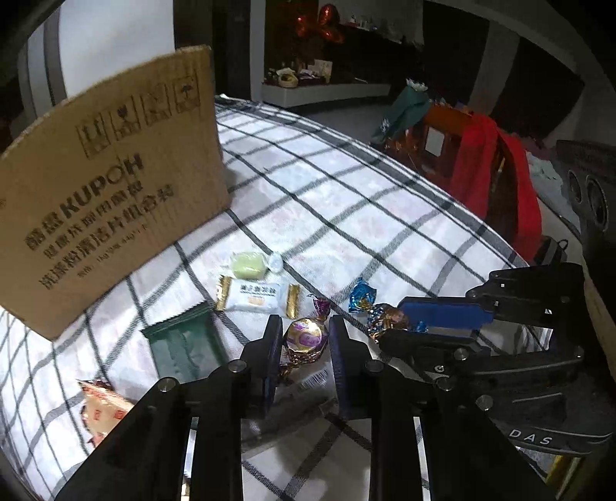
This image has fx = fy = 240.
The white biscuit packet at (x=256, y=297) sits 154 mm from the camera.
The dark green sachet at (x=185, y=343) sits 126 mm from the camera.
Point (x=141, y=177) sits 122 mm from the camera.
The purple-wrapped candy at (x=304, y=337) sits 118 mm from the camera.
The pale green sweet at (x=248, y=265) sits 168 mm from the camera.
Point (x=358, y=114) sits 2327 mm from the camera.
